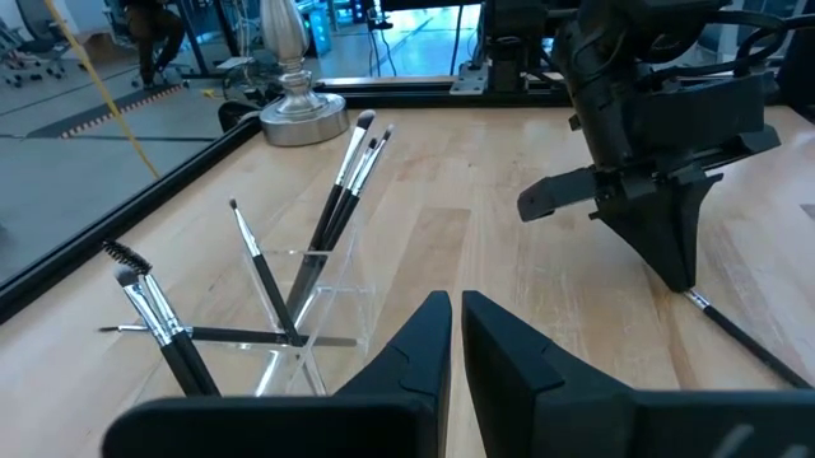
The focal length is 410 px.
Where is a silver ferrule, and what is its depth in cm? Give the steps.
Pixel: (134, 291)
Edge pixels: (129, 285), (164, 344)
Apparent size = √((164 - 129)² + (344 - 285)²) = 69 px
True size ≈ 3.0 cm
Depth = focal length · true size / apparent size = 410 · 3.0 / 69 = 17.8 cm
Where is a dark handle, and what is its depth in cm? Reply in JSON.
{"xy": [773, 363], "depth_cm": 24.6}
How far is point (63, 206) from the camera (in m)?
2.42
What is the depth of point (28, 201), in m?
2.52
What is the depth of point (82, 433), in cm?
25.6
